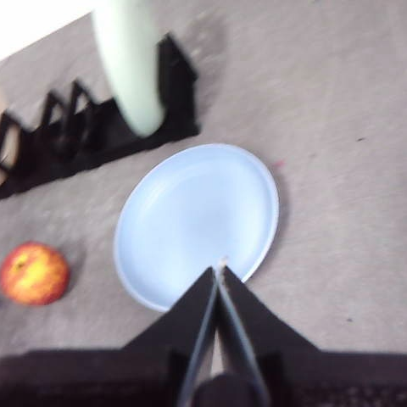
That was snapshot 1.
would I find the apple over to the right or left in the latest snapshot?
Left.
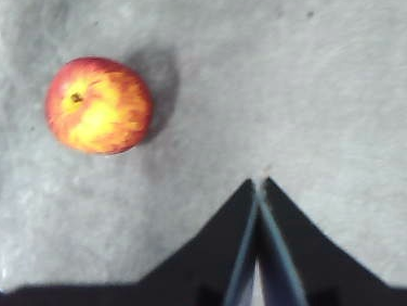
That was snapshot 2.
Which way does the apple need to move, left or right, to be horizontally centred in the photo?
Right.
